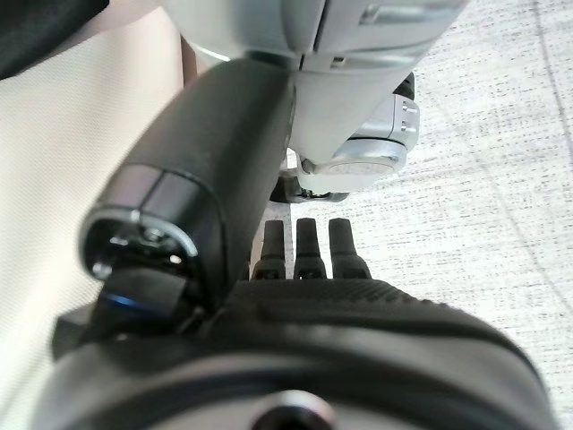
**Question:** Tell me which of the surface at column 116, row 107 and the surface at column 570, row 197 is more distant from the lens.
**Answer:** The surface at column 570, row 197

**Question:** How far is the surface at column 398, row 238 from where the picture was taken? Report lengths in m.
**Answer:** Roughly 0.557 m

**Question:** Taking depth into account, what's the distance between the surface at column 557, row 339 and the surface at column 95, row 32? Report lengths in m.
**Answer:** Roughly 0.921 m

